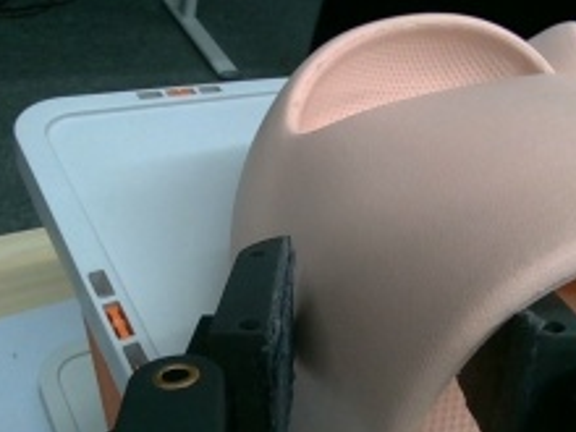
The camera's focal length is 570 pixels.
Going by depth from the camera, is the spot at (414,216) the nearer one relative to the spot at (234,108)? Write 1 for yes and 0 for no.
1

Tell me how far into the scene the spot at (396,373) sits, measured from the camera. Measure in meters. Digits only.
0.075

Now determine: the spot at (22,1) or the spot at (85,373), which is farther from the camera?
spot at (22,1)

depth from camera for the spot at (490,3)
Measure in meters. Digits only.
1.324

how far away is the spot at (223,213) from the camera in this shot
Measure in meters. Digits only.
0.196

